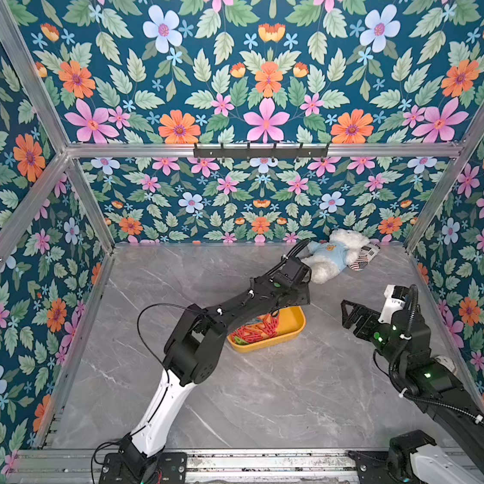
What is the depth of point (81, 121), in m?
0.887
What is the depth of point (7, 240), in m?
0.702
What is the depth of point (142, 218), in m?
1.160
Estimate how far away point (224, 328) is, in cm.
58.8
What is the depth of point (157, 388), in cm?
62.4
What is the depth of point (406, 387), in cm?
57.0
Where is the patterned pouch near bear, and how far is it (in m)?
(367, 252), 1.159 m
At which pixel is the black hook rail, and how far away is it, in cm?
(202, 151), 93.4 cm
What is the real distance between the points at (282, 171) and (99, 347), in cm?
79.7
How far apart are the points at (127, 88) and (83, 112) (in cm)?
14.8
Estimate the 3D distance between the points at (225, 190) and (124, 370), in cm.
65.4
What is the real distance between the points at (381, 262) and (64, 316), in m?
1.102
